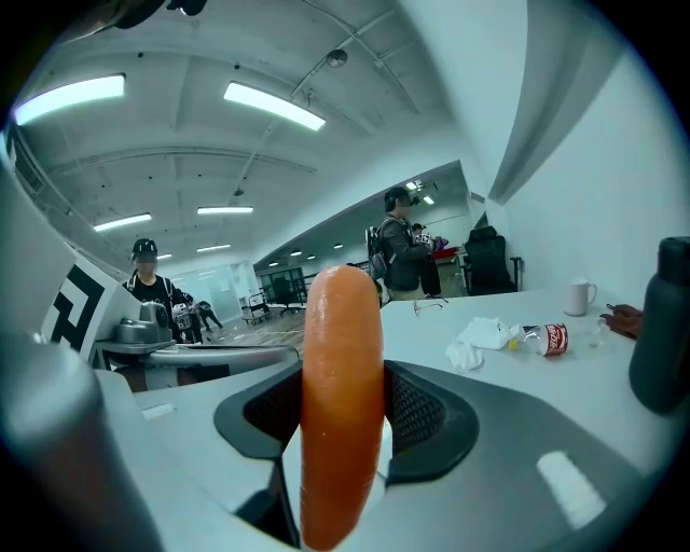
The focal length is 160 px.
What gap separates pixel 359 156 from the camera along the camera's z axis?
2.52 metres

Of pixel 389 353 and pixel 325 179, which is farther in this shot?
pixel 325 179

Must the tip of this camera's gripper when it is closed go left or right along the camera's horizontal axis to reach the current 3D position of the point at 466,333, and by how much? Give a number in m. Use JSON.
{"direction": "right", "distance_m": 0.339}

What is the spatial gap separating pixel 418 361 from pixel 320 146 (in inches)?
136.27

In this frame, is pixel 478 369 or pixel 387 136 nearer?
pixel 478 369

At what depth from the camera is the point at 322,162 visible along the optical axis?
2975mm

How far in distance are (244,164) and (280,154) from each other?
79.6cm

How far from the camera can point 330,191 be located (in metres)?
3.08

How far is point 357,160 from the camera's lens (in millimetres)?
2567

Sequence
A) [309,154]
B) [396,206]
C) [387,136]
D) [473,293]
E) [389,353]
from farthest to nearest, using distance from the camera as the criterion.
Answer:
[309,154] > [387,136] > [473,293] > [396,206] > [389,353]

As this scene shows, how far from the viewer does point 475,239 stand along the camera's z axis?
163.2 centimetres

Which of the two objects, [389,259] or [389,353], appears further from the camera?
[389,259]

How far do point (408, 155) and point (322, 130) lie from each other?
1.45m

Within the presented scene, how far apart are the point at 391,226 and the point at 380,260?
0.887ft

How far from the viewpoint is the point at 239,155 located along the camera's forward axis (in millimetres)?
2036

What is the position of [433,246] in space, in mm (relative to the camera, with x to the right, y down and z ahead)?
(687, -251, 1160)

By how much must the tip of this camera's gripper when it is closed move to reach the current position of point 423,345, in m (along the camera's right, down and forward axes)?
(0.223, 0.133, 0.302)

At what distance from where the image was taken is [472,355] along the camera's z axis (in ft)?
0.91

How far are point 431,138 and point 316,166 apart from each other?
2.32 metres

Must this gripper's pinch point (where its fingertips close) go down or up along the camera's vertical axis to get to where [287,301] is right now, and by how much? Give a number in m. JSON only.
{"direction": "down", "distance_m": 0.595}

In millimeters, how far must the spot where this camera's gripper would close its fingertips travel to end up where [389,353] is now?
375

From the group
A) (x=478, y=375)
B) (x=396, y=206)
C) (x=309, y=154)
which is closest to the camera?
(x=478, y=375)

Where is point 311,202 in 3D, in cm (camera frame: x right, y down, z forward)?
(-77.9, -174.0, 345.4)

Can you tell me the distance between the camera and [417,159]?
1.97 meters

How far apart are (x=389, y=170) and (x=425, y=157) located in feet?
1.91

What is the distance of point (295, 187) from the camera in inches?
144.28

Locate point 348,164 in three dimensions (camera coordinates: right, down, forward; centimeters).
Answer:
(6.4, -214.7, 268.9)
